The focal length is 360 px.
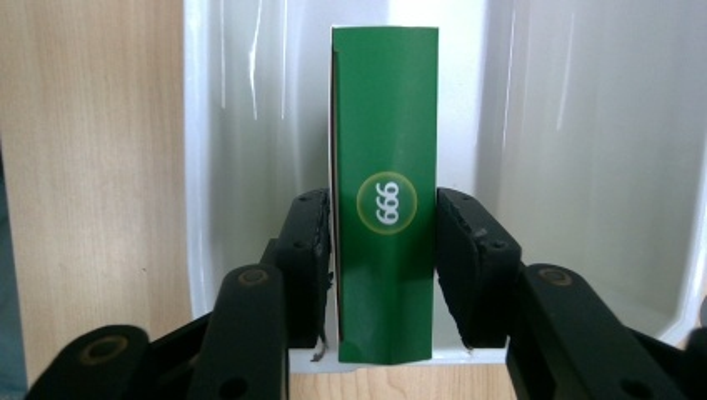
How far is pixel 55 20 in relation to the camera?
0.701 feet

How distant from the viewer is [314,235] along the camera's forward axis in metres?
0.082

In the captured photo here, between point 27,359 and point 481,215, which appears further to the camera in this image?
point 27,359

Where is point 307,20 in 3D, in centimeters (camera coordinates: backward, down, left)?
(-22.6, -11.2, 2.8)

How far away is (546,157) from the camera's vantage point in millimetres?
249

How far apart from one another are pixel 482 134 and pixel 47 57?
0.275 m

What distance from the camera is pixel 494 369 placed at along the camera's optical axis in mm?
270

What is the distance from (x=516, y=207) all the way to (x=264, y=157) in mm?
176

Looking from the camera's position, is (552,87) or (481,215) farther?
(552,87)

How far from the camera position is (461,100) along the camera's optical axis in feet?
0.790

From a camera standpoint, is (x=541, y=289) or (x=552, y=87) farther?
(x=552, y=87)

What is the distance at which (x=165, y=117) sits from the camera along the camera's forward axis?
226 mm

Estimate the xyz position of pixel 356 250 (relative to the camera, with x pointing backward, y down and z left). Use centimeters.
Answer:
(-9.4, 1.3, -0.1)

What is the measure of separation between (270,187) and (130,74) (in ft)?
0.359

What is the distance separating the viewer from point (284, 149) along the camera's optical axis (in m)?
0.234

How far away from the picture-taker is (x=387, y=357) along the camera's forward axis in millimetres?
98

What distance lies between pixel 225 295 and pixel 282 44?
0.651ft

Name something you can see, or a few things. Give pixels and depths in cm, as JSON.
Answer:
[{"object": "green box", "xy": [386, 192], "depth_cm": 9.2}]
